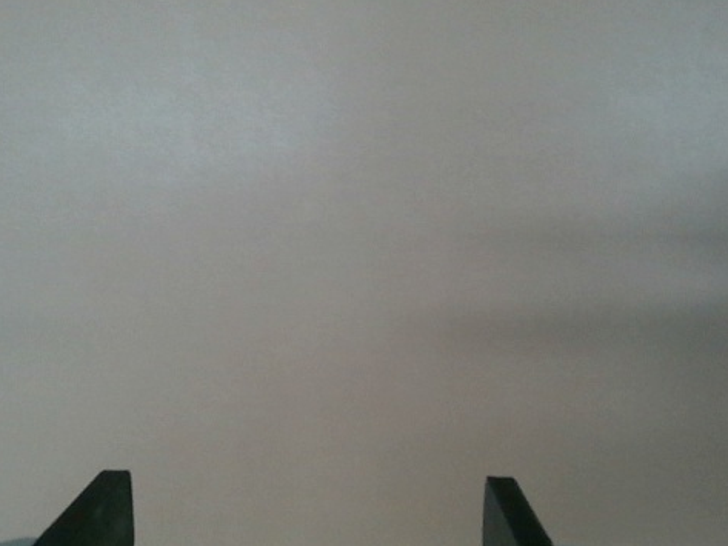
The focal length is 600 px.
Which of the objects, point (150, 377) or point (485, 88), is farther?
point (150, 377)

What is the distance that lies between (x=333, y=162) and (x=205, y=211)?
0.141 m

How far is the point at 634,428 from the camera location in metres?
0.634

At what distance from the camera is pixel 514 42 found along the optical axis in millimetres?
574

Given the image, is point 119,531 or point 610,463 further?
point 610,463

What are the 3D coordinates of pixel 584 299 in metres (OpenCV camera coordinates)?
(0.224, 0.027, 0.613)

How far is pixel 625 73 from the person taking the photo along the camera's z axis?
1.889ft

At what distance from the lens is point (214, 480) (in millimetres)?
662

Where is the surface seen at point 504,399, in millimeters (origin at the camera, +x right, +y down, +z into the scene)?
(148, 134, 634)

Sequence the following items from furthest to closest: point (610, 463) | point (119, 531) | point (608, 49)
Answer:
point (610, 463), point (608, 49), point (119, 531)

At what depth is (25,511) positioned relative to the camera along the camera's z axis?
0.678m

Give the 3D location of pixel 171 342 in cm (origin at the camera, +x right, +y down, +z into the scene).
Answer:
(-20.8, 7.5, 63.7)

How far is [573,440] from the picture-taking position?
0.639 meters

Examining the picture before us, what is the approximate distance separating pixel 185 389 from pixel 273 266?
17.1 centimetres

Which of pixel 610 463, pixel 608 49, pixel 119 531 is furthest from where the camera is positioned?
pixel 610 463

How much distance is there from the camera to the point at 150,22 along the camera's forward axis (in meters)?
0.582

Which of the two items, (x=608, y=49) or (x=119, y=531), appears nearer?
(x=119, y=531)

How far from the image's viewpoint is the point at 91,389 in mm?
649

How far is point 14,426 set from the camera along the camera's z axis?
2.165 feet

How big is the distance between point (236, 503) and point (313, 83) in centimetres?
46.5

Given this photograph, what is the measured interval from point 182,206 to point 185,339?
0.142 meters

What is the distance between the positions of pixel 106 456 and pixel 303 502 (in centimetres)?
23.0

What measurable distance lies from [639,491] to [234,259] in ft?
1.644
